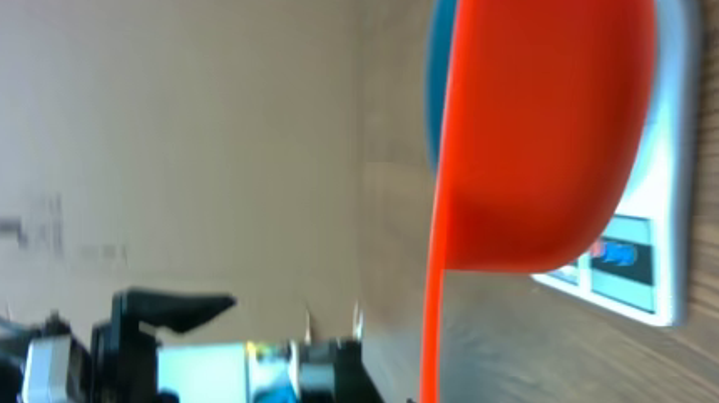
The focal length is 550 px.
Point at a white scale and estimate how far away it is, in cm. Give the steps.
Position in the image: (626, 276)
Opposite edges: (605, 306), (700, 20)
Apparent size = √((700 - 605)² + (306 - 20)²) = 301 px
Real size ≈ 17.1 cm
Distance = focal length × real size / apparent size = 550 × 17.1 / 301 = 31.2 cm
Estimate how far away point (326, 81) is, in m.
1.04
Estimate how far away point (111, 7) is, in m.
0.89
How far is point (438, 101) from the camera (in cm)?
38.8
